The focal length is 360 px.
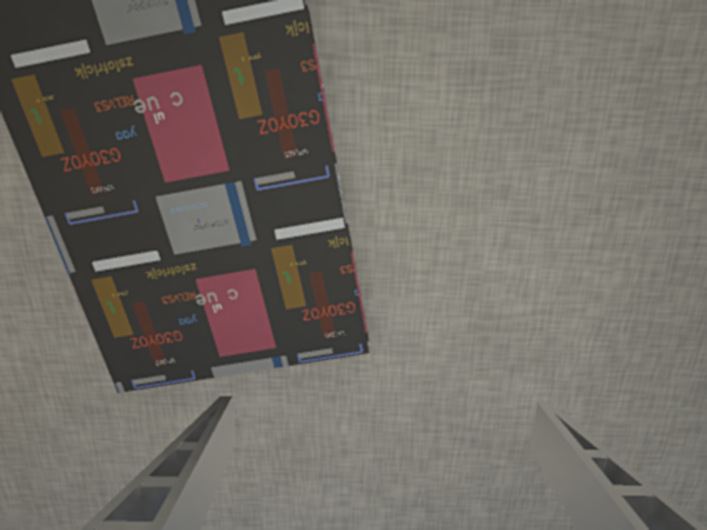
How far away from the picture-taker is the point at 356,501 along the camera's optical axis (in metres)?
0.277

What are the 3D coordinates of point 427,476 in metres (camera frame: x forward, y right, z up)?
(0.271, 0.055, -0.159)

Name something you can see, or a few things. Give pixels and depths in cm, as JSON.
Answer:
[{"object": "book", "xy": [185, 181], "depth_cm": 20.0}]

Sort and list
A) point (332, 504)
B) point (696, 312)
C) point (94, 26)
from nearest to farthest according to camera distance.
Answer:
point (94, 26), point (696, 312), point (332, 504)

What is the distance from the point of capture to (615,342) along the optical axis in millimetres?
240

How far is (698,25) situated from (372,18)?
0.170 metres

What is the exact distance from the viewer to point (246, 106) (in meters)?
0.189

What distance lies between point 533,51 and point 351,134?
105mm

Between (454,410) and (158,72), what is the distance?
27.3 cm

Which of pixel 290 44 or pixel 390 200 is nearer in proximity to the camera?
pixel 290 44

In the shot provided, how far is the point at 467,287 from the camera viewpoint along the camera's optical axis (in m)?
0.229

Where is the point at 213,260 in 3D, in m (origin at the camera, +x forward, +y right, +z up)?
(0.212, -0.082, 0.003)

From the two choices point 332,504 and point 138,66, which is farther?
point 332,504

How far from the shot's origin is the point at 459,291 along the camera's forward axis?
0.753ft

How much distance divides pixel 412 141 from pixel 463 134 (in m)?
0.029

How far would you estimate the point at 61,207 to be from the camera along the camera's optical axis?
0.667 feet

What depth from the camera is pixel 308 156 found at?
19.6 centimetres

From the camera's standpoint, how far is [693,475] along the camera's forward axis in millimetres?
271
